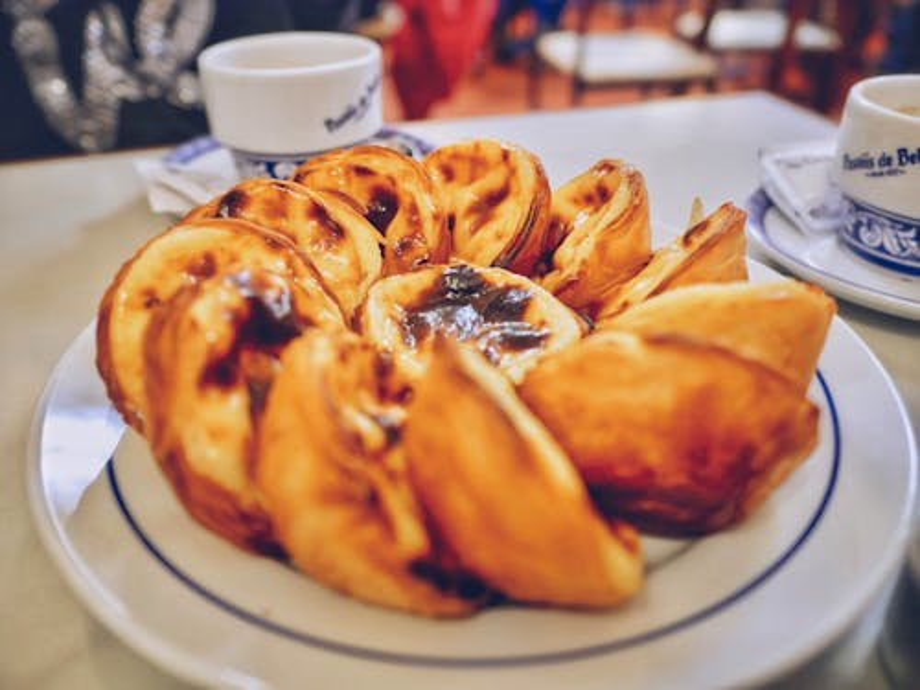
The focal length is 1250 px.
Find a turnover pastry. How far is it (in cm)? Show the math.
Position in the image: (672, 425)
Edge pixels: (521, 389), (801, 459)
Size in the image = sqrt((801 - 521)^2 + (459 - 389)^2) = 289 px
Physical size ≈ 7.4 cm
Distance from the camera = focal length * physical size / size in the image = 1250 * 7.4 / 289 = 32.0 cm
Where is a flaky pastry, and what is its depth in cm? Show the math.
Position in the image: (350, 479)
Edge pixels: (295, 343), (405, 608)
Size in the image = sqrt((405 - 295)^2 + (608 - 343)^2) = 287 px
Physical size ≈ 7.0 cm
Distance from the camera = focal length * physical size / size in the image = 1250 * 7.0 / 287 = 30.5 cm
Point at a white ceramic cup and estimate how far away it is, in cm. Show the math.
Position in the image: (291, 96)
Edge pixels: (207, 109), (379, 81)
Size in the image = sqrt((379 - 207)^2 + (109 - 81)^2) = 174 px
Physical size ≈ 7.8 cm
Distance from the camera = focal length * physical size / size in the image = 1250 * 7.8 / 174 = 56.0 cm
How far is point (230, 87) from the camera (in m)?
0.542
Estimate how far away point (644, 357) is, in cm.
31.7
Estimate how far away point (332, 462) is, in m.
0.300
